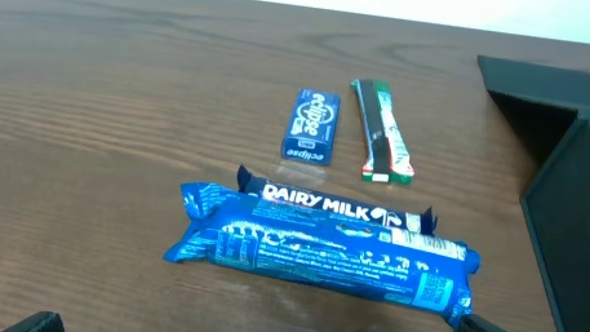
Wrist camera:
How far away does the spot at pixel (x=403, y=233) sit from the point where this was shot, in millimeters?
251
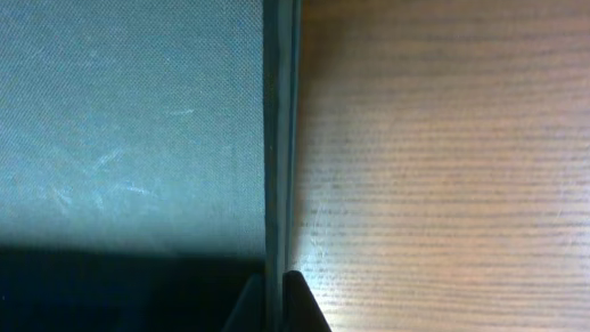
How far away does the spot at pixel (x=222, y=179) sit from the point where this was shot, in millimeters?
142
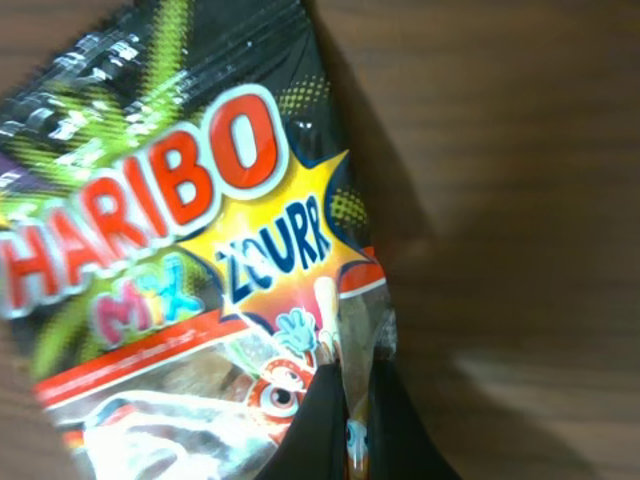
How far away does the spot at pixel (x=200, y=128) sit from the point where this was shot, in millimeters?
99
